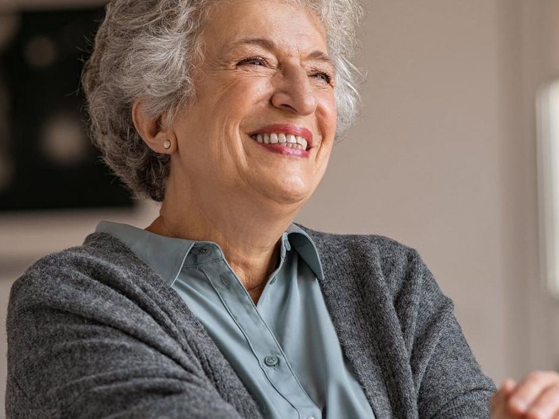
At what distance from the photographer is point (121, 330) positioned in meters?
1.12

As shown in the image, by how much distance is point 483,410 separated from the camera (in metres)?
1.32

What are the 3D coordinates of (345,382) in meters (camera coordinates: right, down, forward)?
(0.08, 0.22, 1.26)

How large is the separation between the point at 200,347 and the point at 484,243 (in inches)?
100

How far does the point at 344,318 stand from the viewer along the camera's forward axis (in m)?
1.34

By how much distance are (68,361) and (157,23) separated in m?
0.55

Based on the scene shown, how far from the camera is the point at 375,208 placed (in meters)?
3.57

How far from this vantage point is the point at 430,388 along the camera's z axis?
1.31m

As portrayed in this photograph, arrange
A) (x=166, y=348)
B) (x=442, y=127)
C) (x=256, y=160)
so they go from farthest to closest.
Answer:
(x=442, y=127) → (x=256, y=160) → (x=166, y=348)

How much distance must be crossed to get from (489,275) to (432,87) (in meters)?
0.72

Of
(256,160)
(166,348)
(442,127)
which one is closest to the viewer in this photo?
(166,348)

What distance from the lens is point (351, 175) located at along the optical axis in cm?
357

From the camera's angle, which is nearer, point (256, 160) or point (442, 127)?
point (256, 160)

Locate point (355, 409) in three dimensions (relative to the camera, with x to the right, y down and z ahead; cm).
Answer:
(10, 25, 124)

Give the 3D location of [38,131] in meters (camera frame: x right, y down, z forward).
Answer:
(-0.98, -0.31, 3.96)

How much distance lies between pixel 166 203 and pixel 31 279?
32cm

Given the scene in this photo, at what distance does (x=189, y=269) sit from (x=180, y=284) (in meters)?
0.03

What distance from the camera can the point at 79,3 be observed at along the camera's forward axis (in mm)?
3874

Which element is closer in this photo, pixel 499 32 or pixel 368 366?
pixel 368 366

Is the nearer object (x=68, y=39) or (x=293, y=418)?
(x=293, y=418)

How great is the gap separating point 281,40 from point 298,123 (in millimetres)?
125

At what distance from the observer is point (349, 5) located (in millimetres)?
1541

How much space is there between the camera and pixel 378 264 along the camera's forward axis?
1.39 meters
